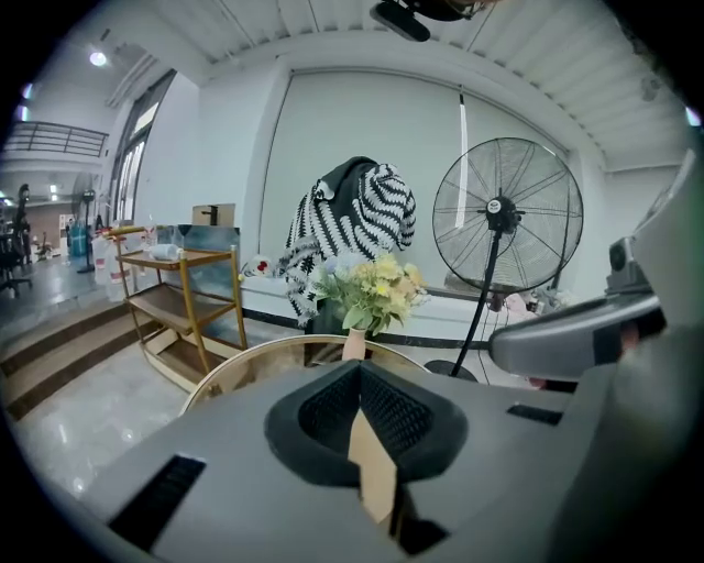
Q: Which is nearest the camera out of the spot at pixel <257, 277> and the striped garment seen at <352, 216>?
A: striped garment seen at <352, 216>
Q: Distance of the table seen at <248, 363> from the lens, in mm?
A: 365
Q: Is it the case that the spot at pixel <235, 256> lies farther from the camera than the spot at pixel <268, 260>?
A: no
Q: distance from camera to the spot at pixel <248, 273>, in mm?
A: 1277
Q: How far does the camera sit from the spot at pixel <229, 214>, in mm?
A: 1098
